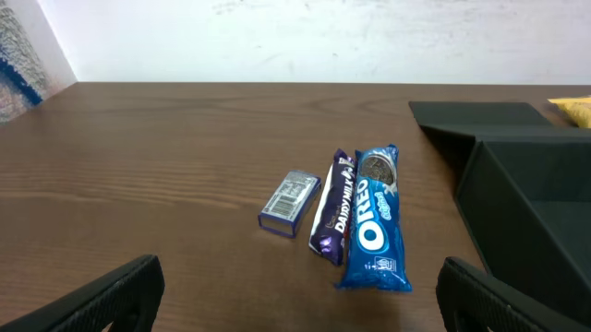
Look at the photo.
Prompt: Is the small blue packet at [376, 270] to the gripper's left or to its right?
Response: right

